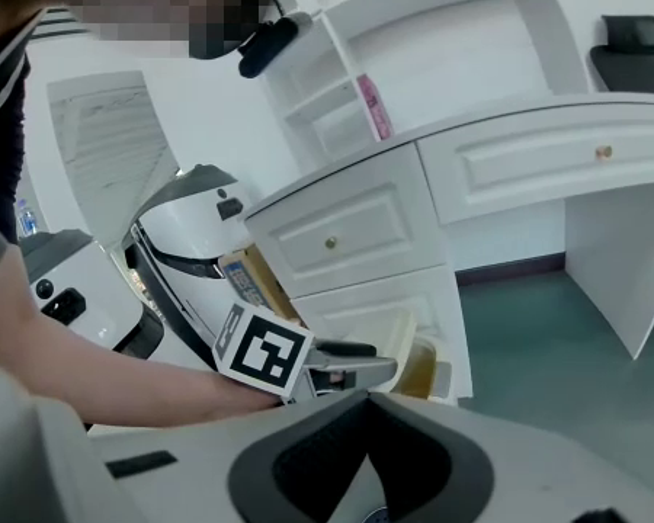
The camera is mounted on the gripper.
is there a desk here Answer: Yes.
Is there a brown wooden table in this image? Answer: No.
